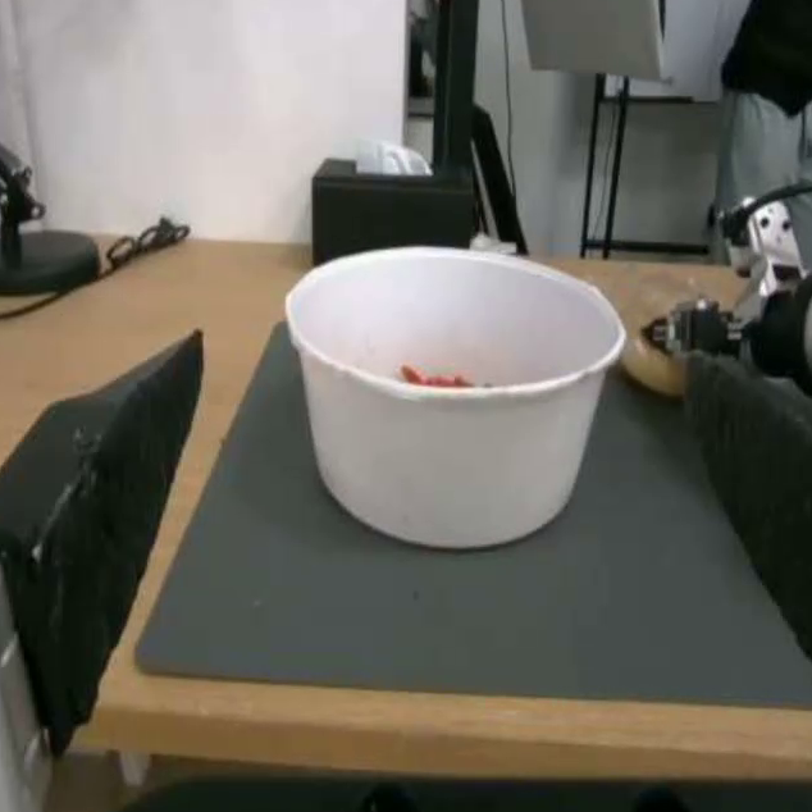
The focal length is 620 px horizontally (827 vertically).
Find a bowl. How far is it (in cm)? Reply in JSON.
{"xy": [452, 409], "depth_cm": 33.4}
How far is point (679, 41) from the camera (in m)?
2.652
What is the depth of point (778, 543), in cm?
10.3
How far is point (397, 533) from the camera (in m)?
0.384
